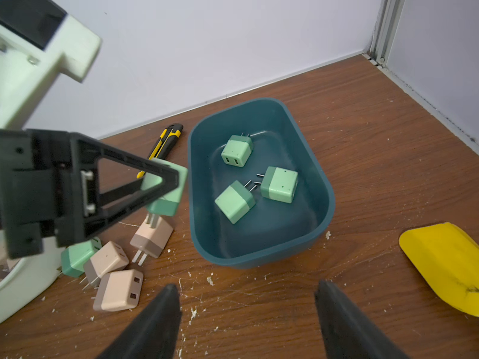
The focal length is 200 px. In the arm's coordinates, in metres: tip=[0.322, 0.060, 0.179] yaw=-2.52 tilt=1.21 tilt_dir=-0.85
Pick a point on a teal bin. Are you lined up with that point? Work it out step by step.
Teal bin: at (256, 257)
Spot straight below the gripper: (281, 339)
Offset right in the image ≈ -0.010 m
Offset up in the image ≈ 0.055 m
Image right, in the arm's axes = (cos(yaw), sin(yaw)) = (cos(-2.52), sin(-2.52)) = (-0.813, -0.582)
Image up, in the arm's axes = (-sin(yaw), cos(yaw)) = (0.582, -0.813)
Move = offset right * image right + offset up * image up = -0.010 * (-0.813, -0.582) + 0.055 * (0.582, -0.813) = (0.040, -0.039) m
Target = tip + move = (0.322, 0.060) + (0.040, -0.039) = (0.362, 0.021) m
Distance to move = sqrt(0.040^2 + (-0.039)^2) = 0.056 m
Lined up (within 0.02 m)? 0.056 >= 0.02, so no
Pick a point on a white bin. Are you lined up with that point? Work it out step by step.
White bin: at (7, 295)
Spot straight below the gripper: (281, 339)
Offset right in the image ≈ -0.353 m
Offset up in the image ≈ 0.046 m
Image right, in the arm's axes = (cos(yaw), sin(yaw)) = (cos(-2.52), sin(-2.52)) = (-0.813, -0.582)
Image up, in the arm's axes = (-sin(yaw), cos(yaw)) = (0.582, -0.813)
Move = offset right * image right + offset up * image up = -0.353 * (-0.813, -0.582) + 0.046 * (0.582, -0.813) = (0.314, 0.168) m
Target = tip + move = (0.322, 0.060) + (0.314, 0.168) = (0.636, 0.228) m
Distance to move = sqrt(0.314^2 + 0.168^2) = 0.356 m
Lined up (within 0.02 m)? 0.356 >= 0.02, so no
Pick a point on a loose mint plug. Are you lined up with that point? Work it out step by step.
Loose mint plug: at (77, 256)
Spot straight below the gripper: (281, 339)
Offset right in the image ≈ -0.297 m
Offset up in the image ≈ 0.099 m
Image right, in the arm's axes = (cos(yaw), sin(yaw)) = (cos(-2.52), sin(-2.52)) = (-0.813, -0.582)
Image up, in the arm's axes = (-sin(yaw), cos(yaw)) = (0.582, -0.813)
Move = offset right * image right + offset up * image up = -0.297 * (-0.813, -0.582) + 0.099 * (0.582, -0.813) = (0.299, 0.092) m
Target = tip + move = (0.322, 0.060) + (0.299, 0.092) = (0.621, 0.152) m
Distance to move = sqrt(0.299^2 + 0.092^2) = 0.313 m
Lined up (within 0.02 m)? 0.313 >= 0.02, so no
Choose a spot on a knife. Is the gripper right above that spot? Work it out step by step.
Knife: at (162, 143)
Spot straight below the gripper: (281, 339)
Offset right in the image ≈ -0.220 m
Offset up in the image ≈ 0.336 m
Image right, in the arm's axes = (cos(yaw), sin(yaw)) = (cos(-2.52), sin(-2.52)) = (-0.813, -0.582)
Image up, in the arm's axes = (-sin(yaw), cos(yaw)) = (0.582, -0.813)
Move = offset right * image right + offset up * image up = -0.220 * (-0.813, -0.582) + 0.336 * (0.582, -0.813) = (0.374, -0.145) m
Target = tip + move = (0.322, 0.060) + (0.374, -0.145) = (0.696, -0.085) m
Distance to move = sqrt(0.374^2 + (-0.145)^2) = 0.401 m
Lined up (within 0.02 m)? 0.401 >= 0.02, so no
